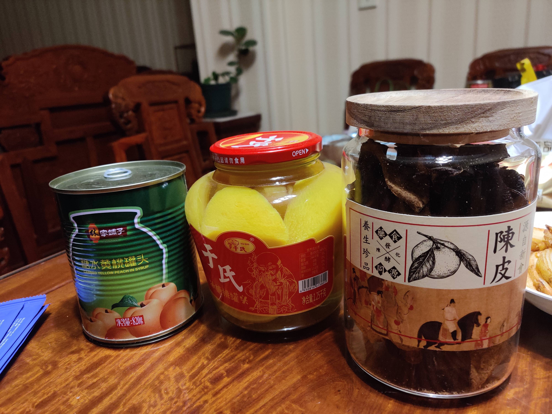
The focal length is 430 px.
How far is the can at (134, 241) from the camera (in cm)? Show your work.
Edges: (114, 163), (155, 337)
Real size ≈ 14.8 cm
Apparent size = √((155 − 114)² + (337 − 163)²) = 179 px
Distance from the camera = focal length × real size / apparent size = 430 × 14.8 / 179 = 35.6 cm
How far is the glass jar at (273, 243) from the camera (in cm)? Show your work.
Edges: (264, 131), (264, 331)
Real size ≈ 16.5 cm
Apparent size = 331 − 131 = 200 px
Distance from the camera = focal length × real size / apparent size = 430 × 16.5 / 200 = 35.5 cm
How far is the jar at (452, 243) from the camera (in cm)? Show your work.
Edges: (443, 90), (443, 398)
Real size ≈ 19.6 cm
Apparent size = 398 − 90 = 308 px
Distance from the camera = focal length × real size / apparent size = 430 × 19.6 / 308 = 27.4 cm
